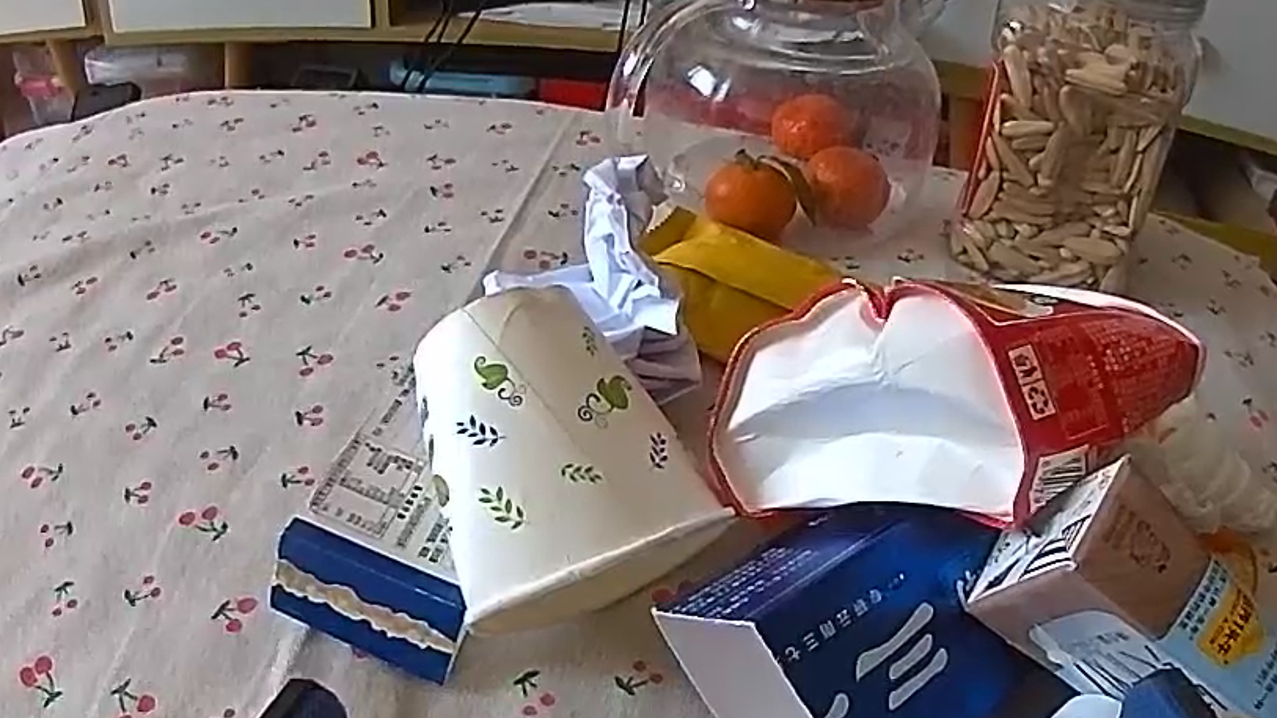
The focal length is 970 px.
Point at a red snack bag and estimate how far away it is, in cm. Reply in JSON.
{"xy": [976, 399], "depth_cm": 22.2}
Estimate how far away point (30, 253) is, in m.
0.376
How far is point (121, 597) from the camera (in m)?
0.254
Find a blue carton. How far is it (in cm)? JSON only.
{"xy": [836, 655], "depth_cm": 21.7}
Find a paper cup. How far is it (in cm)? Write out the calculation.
Pixel: (566, 478)
Opposite edges: (465, 309), (611, 601)
Size in the image = sqrt((611 - 465)^2 + (601 - 309)^2) = 326 px
Actual size: about 8.8 cm
Depth = focal length * actual size / size in the image = 970 * 8.8 / 326 = 26.2 cm
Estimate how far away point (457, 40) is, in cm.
93.4
